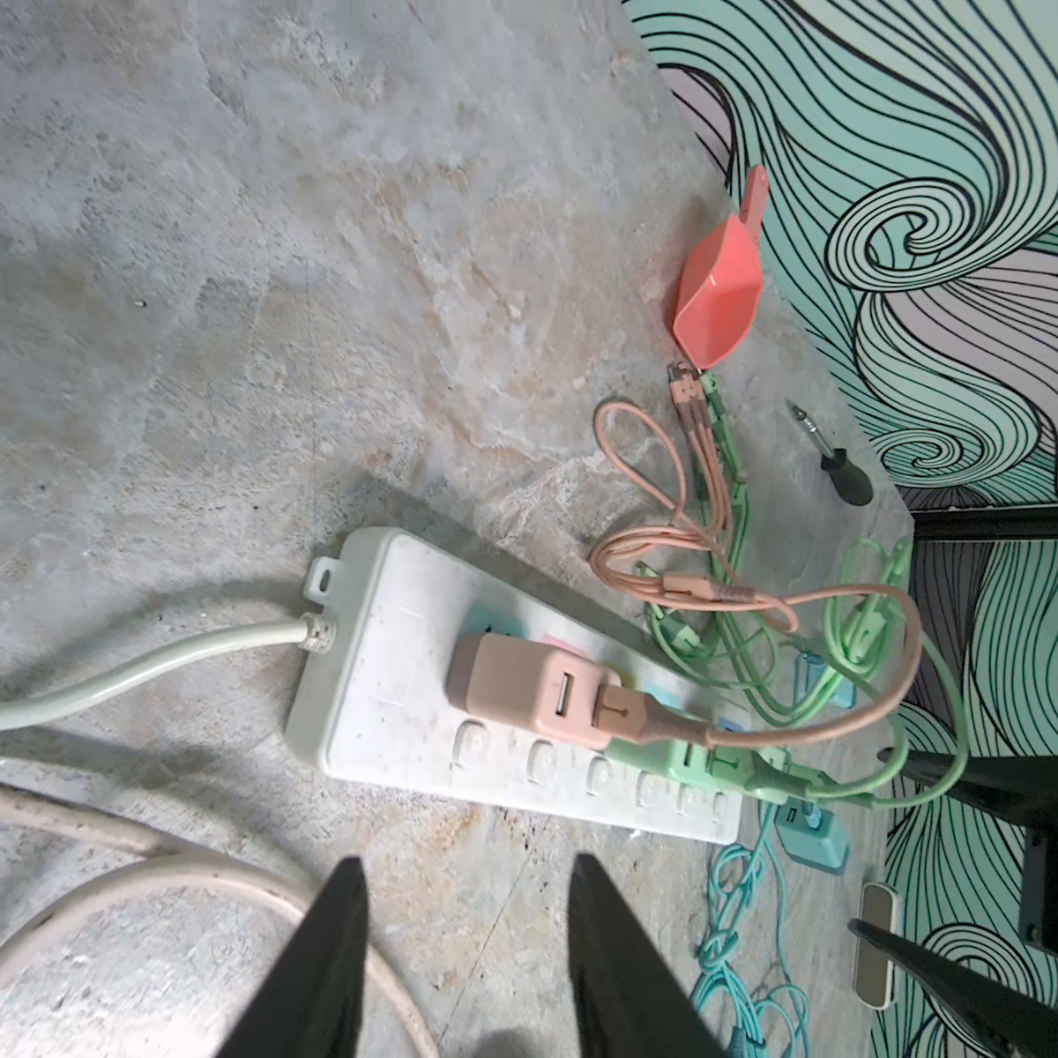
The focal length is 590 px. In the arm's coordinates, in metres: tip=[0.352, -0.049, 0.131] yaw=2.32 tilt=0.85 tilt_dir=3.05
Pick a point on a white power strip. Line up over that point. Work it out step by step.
White power strip: at (379, 729)
Where the gripper would land: (207, 736)
Offset right in the picture: about 0.044 m
Offset up in the picture: about 0.000 m
Picture right, in the arm's axes = (cos(yaw), sin(yaw)) = (cos(2.32), sin(2.32)) = (-0.681, 0.732)
Picture up, in the arm's axes = (-sin(yaw), cos(yaw)) = (-0.732, -0.681)
Move = offset right * picture right + offset up * picture up = 0.044 * (-0.681, 0.732) + 0.000 * (-0.732, -0.681) = (-0.030, 0.032) m
Target = tip + move = (0.352, -0.049) + (-0.030, 0.032) = (0.322, -0.017) m
Distance to move = sqrt((-0.030)^2 + 0.032^2) = 0.044 m
Already lined up (within 0.02 m)? 0.044 >= 0.02, so no
